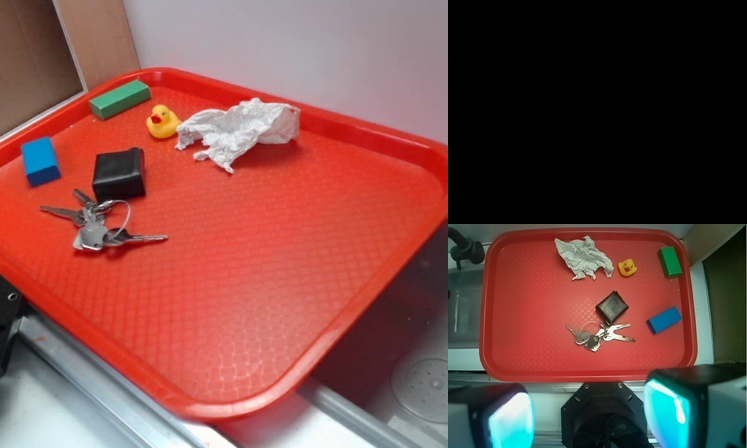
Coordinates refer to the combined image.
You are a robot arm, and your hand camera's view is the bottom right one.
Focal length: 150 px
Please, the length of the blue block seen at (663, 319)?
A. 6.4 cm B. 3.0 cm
A

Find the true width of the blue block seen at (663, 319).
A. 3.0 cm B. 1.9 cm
A

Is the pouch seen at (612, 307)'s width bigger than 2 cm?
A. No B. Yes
B

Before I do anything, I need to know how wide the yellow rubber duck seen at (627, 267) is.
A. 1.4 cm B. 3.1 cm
B

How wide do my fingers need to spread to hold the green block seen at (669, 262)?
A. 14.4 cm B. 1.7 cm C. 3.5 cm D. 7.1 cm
C

